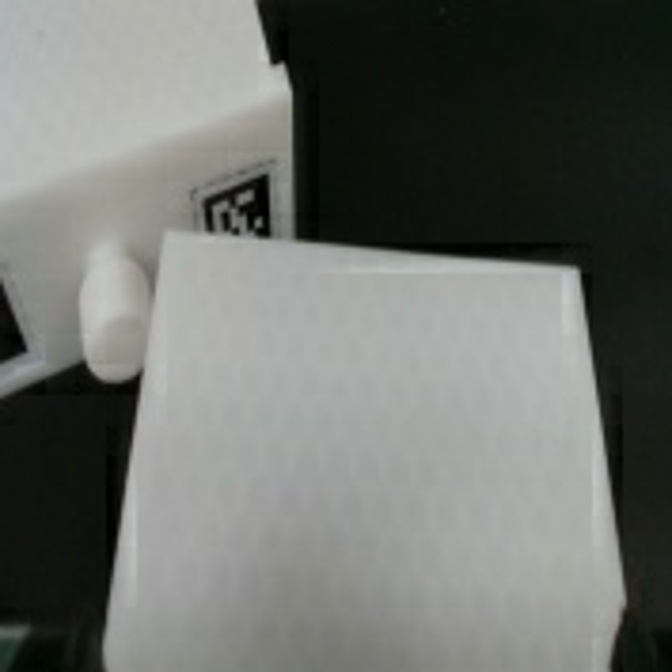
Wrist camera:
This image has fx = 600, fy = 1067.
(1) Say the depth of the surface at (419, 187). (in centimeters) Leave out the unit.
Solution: 21.8
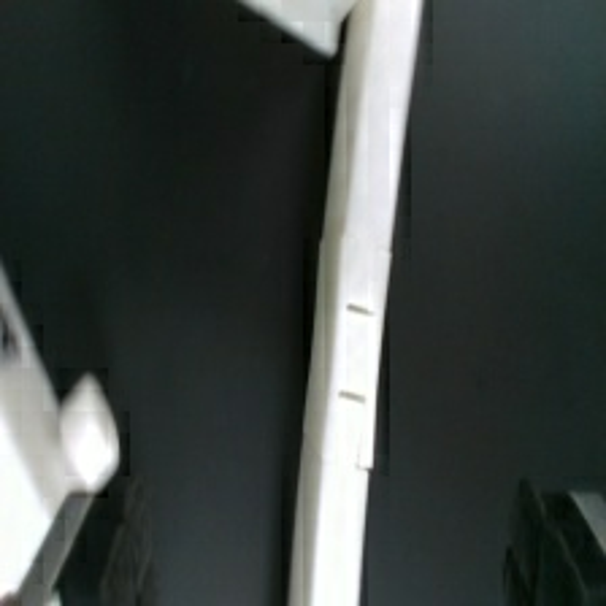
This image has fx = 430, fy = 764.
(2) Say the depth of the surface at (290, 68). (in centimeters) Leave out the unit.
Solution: 19.2
